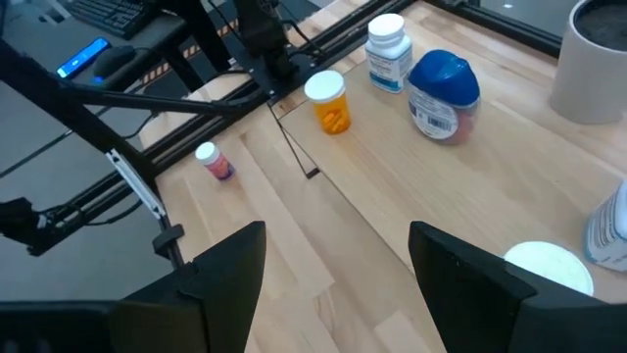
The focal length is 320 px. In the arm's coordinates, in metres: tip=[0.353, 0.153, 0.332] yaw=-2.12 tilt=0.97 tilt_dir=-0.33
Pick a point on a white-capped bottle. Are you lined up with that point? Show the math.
White-capped bottle: pixel (388, 44)
Spot straight below the gripper: (407, 341)
Offset right in the image ~ 0.039 m, ignoring height (the point only appears left of the landing spot because of the viewpoint)
Offset up in the image ~ 0.276 m
Image right, in the arm's axes = (cos(yaw), sin(yaw)) = (cos(-2.12), sin(-2.12)) = (-0.522, -0.853)
Image up, in the arm's axes = (-sin(yaw), cos(yaw)) = (0.853, -0.522)
Move = offset right * image right + offset up * image up = 0.039 * (-0.522, -0.853) + 0.276 * (0.853, -0.522) = (0.215, -0.177) m
New position = tip + move = (0.353, 0.153) + (0.215, -0.177) = (0.568, -0.024) m
Length of the move = sqrt(0.215**2 + (-0.177)**2) = 0.278 m
Lined up (within 0.02 m)? 0.278 >= 0.02, so no
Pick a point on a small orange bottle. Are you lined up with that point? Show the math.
Small orange bottle: pixel (325, 87)
Spot straight below the gripper: (407, 341)
Offset right in the image ~ -0.037 m
Offset up in the image ~ 0.232 m
Image right, in the arm's axes = (cos(yaw), sin(yaw)) = (cos(-2.12), sin(-2.12)) = (-0.522, -0.853)
Image up, in the arm's axes = (-sin(yaw), cos(yaw)) = (0.853, -0.522)
Move = offset right * image right + offset up * image up = -0.037 * (-0.522, -0.853) + 0.232 * (0.853, -0.522) = (0.217, -0.090) m
New position = tip + move = (0.353, 0.153) + (0.217, -0.090) = (0.570, 0.063) m
Length of the move = sqrt(0.217**2 + (-0.090)**2) = 0.235 m
Lined up (within 0.02 m)? 0.235 >= 0.02, so no
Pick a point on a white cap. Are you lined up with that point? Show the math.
White cap: pixel (545, 259)
Spot straight below the gripper: (407, 341)
Offset right in the image ~ 0.095 m
Offset up in the image ~ 0.016 m
Image right, in the arm's axes = (cos(yaw), sin(yaw)) = (cos(-2.12), sin(-2.12)) = (-0.522, -0.853)
Image up, in the arm's axes = (-sin(yaw), cos(yaw)) = (0.853, -0.522)
Move = offset right * image right + offset up * image up = 0.095 * (-0.522, -0.853) + 0.016 * (0.853, -0.522) = (-0.036, -0.089) m
New position = tip + move = (0.353, 0.153) + (-0.036, -0.089) = (0.317, 0.064) m
Length of the move = sqrt((-0.036)**2 + (-0.089)**2) = 0.096 m
Lined up (within 0.02 m)? 0.096 >= 0.02, so no
